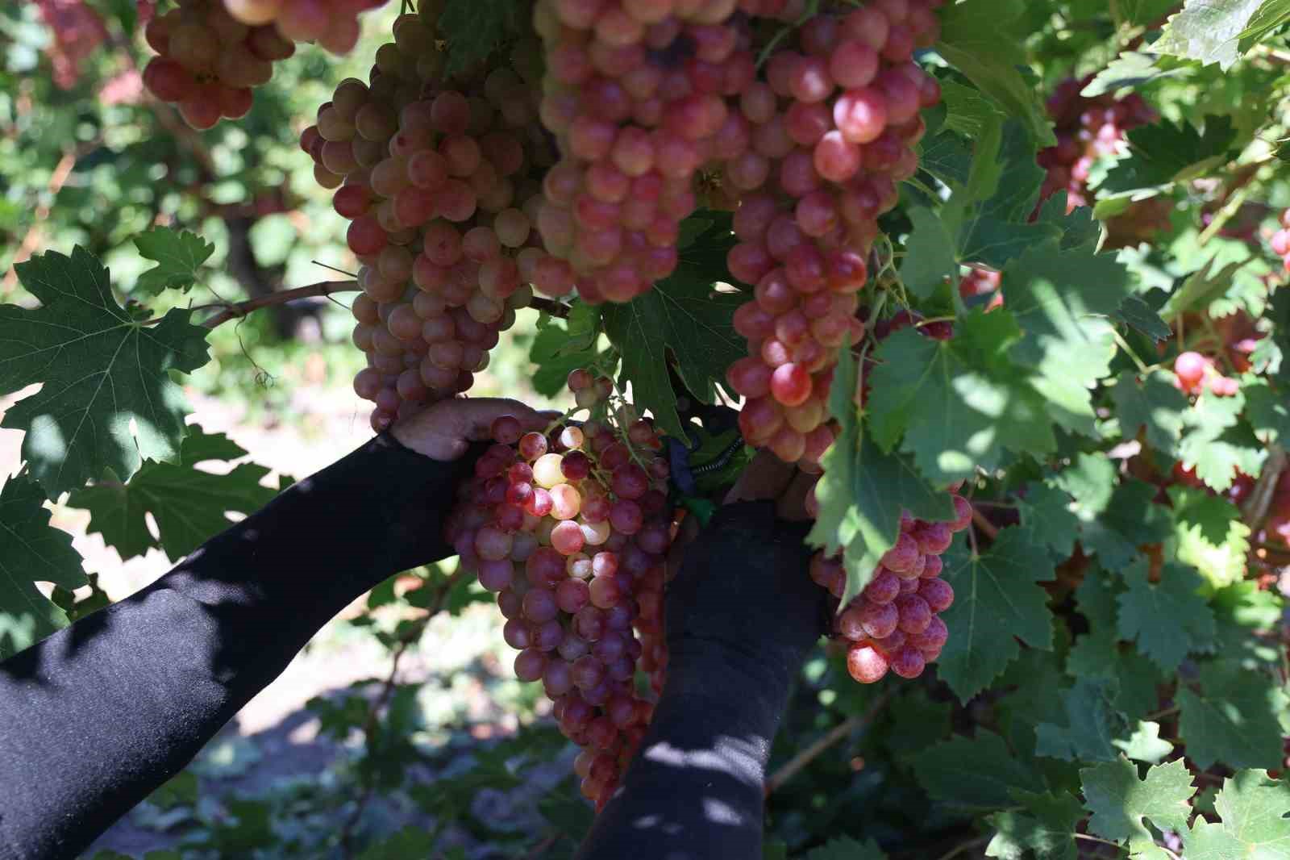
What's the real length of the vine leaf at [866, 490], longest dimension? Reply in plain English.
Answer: It measures roughly 13 centimetres.
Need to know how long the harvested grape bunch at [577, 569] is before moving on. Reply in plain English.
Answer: Best guess, 29 centimetres.
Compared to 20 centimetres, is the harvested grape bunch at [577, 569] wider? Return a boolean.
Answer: False
